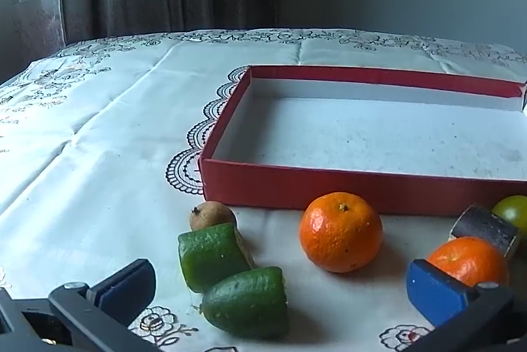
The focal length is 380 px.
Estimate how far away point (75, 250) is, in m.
0.208
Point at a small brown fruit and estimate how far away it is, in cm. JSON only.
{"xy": [211, 213], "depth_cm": 20.9}
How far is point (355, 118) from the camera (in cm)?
35.2
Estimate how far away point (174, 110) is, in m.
0.376
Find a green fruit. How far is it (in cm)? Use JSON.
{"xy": [248, 304], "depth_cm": 15.4}
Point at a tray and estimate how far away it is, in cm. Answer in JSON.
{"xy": [410, 142], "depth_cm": 31.6}
